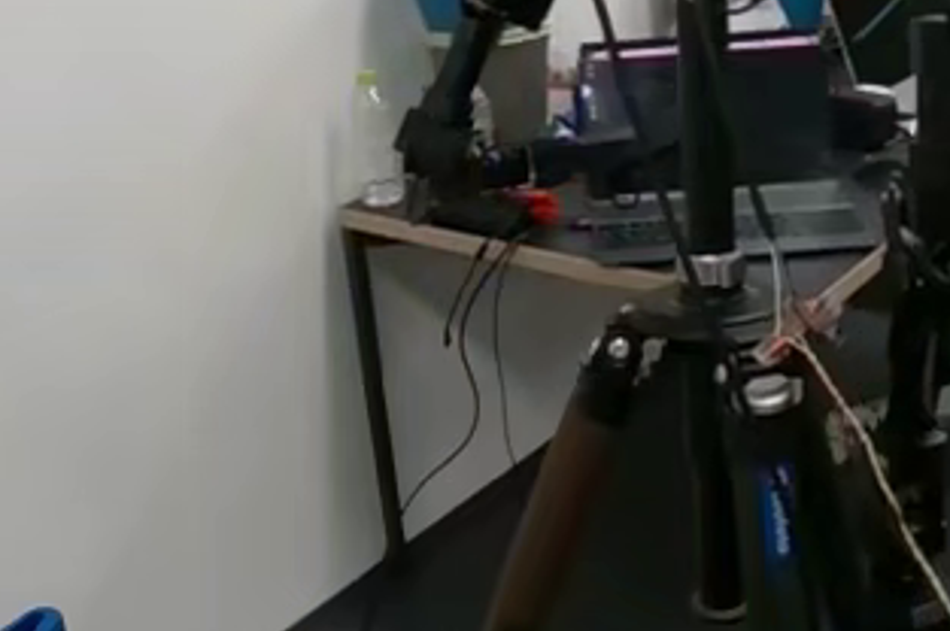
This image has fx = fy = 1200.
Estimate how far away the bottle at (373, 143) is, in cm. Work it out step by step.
Real span ≈ 21.2 cm
Edges: (363, 71), (383, 206)
Span in pixels = √((383 − 363)² + (206 − 71)²) = 136 px
Distance = focal length × real span ÷ span in pixels = 1200 × 21.2 ÷ 136 = 187.1 cm
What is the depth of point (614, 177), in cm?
106.4
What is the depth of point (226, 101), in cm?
166.3
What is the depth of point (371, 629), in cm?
196.5
